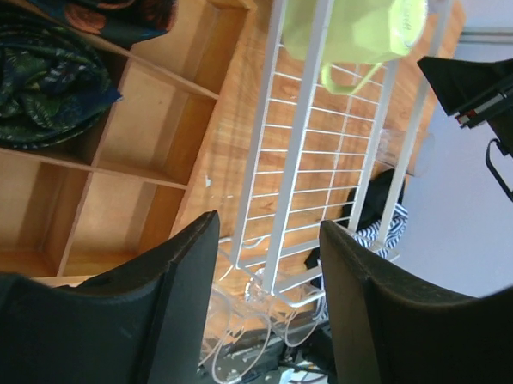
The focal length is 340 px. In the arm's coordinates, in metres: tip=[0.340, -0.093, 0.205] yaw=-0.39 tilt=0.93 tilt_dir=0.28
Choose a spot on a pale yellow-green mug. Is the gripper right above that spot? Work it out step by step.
Pale yellow-green mug: at (378, 21)
Where the gripper would land: (102, 143)
Gap right in the image ≈ 0.167 m
Gap up in the image ≈ 0.097 m
Image right, in the arm's axes = (cos(yaw), sin(yaw)) = (cos(-0.39), sin(-0.39)) = (0.925, -0.380)
Image up, in the arm's axes = (-sin(yaw), cos(yaw)) = (0.380, 0.925)
Move = gap right × image right + gap up × image up = 0.167 × (0.925, -0.380) + 0.097 × (0.380, 0.925) = (0.191, 0.026) m
Target = tip + move = (0.340, -0.093) + (0.191, 0.026) = (0.531, -0.067) m
Distance to move = √(0.191² + 0.026²) = 0.193 m
Lined up (within 0.02 m)? 0.193 ≥ 0.02, so no
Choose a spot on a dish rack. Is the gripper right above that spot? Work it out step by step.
Dish rack: at (292, 135)
Where the gripper would land: (102, 143)
Gap right in the image ≈ 0.128 m
Gap up in the image ≈ 0.003 m
Image right, in the arm's axes = (cos(yaw), sin(yaw)) = (cos(-0.39), sin(-0.39)) = (0.925, -0.380)
Image up, in the arm's axes = (-sin(yaw), cos(yaw)) = (0.380, 0.925)
Move = gap right × image right + gap up × image up = 0.128 × (0.925, -0.380) + 0.003 × (0.380, 0.925) = (0.120, -0.046) m
Target = tip + move = (0.340, -0.093) + (0.120, -0.046) = (0.460, -0.139) m
Distance to move = √(0.120² + (-0.046)²) = 0.129 m
Lined up (within 0.02 m)? 0.129 ≥ 0.02, so no
